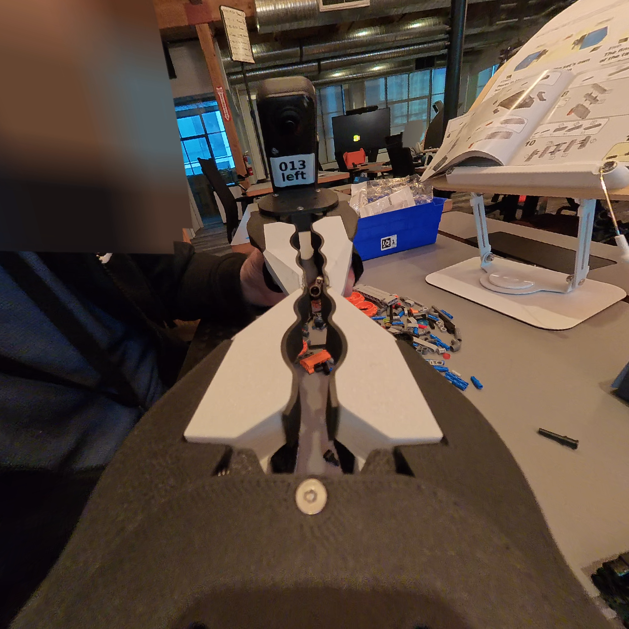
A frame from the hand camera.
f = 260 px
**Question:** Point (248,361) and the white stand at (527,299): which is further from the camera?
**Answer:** The white stand at (527,299)

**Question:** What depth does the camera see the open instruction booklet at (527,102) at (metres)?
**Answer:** ~0.33 m

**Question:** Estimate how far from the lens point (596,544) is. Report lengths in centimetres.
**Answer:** ~16 cm

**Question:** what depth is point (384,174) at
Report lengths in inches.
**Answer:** ~197 in

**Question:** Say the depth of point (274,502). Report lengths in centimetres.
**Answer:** ~5 cm

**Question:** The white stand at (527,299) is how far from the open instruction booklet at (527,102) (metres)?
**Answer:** ~0.26 m

